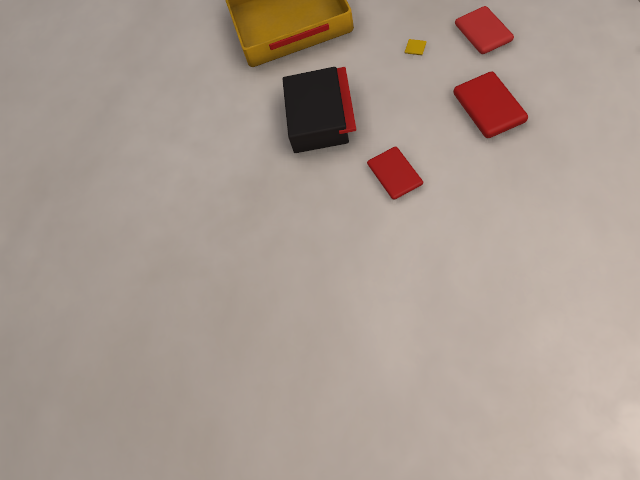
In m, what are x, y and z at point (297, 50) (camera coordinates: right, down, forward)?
(-0.044, -0.370, 1.114)

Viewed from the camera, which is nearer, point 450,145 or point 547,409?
point 547,409

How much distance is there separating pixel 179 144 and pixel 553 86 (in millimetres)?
674

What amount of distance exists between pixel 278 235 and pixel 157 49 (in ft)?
1.763

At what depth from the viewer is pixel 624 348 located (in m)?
0.769

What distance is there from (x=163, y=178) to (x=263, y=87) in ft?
0.849

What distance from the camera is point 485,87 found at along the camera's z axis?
0.980 metres

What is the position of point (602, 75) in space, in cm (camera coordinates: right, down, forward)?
(48.4, -28.2, 97.6)

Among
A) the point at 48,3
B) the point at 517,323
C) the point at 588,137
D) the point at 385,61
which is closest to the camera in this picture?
the point at 517,323

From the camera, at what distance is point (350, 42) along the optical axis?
1108mm

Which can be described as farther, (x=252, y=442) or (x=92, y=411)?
(x=92, y=411)

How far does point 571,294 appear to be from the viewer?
81.4cm

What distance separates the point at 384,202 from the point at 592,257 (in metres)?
0.321

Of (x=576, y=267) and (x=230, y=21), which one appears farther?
(x=230, y=21)

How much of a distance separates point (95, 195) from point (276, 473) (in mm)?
593

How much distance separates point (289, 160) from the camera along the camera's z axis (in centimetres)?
100.3

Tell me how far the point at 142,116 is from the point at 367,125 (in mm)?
442

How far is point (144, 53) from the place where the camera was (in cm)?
119.0

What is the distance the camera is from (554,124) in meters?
0.947

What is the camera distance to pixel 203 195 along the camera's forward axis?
99.9cm

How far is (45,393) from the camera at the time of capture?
2.878 ft

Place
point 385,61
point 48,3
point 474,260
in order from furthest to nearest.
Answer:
point 48,3 → point 385,61 → point 474,260

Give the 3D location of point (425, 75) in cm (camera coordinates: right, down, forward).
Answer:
(19.2, -30.0, 104.0)
